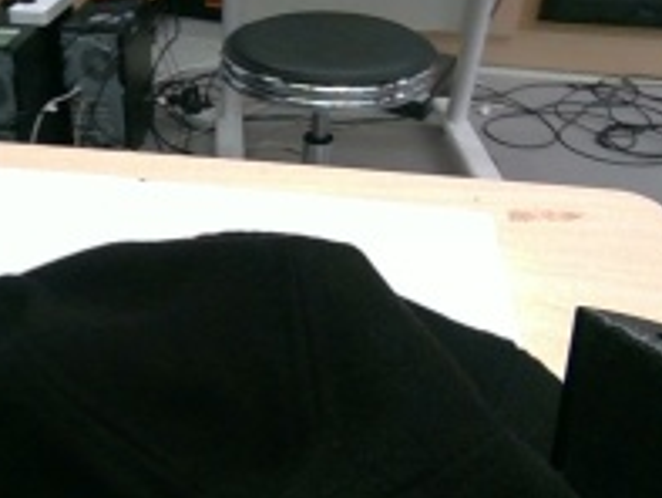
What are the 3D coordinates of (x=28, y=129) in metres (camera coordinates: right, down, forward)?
(-0.678, -0.272, 1.574)

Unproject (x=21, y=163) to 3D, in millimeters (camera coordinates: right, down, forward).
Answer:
(-198, -56, 447)

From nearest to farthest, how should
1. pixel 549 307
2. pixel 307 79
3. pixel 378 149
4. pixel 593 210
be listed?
pixel 549 307 → pixel 593 210 → pixel 307 79 → pixel 378 149

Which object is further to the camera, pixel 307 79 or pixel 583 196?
pixel 307 79

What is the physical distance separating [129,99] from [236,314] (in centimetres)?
170.0

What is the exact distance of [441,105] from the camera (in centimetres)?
209.7

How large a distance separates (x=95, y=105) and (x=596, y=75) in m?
1.626

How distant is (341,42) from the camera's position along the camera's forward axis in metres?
1.157

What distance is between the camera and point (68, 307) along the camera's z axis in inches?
7.37

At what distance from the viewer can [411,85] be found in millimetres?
1092

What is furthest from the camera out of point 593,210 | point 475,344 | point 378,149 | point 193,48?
point 193,48

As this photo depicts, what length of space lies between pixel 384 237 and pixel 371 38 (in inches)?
33.13

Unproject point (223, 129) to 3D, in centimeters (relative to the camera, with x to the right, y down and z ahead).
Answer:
(-27.5, -29.9, 185.0)

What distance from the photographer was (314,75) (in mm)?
1049

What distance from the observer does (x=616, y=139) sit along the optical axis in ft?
7.070

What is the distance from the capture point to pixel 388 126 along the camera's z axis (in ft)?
7.036

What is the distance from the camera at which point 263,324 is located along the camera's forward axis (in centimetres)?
16.5

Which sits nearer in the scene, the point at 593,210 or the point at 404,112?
the point at 593,210

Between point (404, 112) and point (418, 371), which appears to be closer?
point (418, 371)

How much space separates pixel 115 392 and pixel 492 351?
0.369 ft

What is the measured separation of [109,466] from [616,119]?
7.564ft

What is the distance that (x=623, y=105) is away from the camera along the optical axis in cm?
235.3

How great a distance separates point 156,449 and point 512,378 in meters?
0.109
